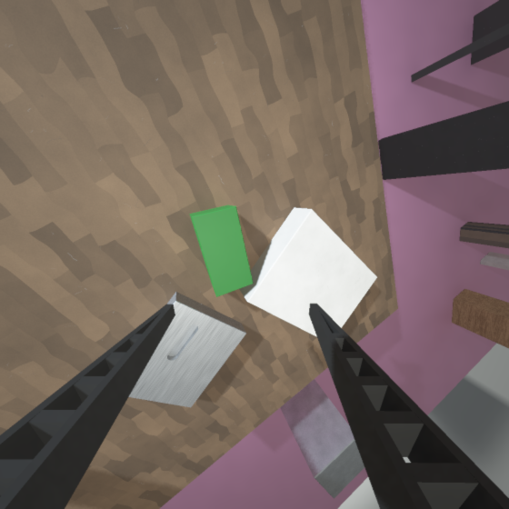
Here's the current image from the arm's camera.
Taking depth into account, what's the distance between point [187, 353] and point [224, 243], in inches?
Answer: 6
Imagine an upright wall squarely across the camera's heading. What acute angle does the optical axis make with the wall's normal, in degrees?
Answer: 63
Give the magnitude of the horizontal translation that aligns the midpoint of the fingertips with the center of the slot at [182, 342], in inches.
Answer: 4
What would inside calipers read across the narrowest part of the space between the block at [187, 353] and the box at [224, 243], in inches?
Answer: 1
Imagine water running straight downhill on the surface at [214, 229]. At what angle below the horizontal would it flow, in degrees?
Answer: 0
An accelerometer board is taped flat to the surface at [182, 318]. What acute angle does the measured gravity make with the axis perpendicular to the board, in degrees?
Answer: 0
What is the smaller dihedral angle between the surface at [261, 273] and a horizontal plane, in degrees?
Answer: 89
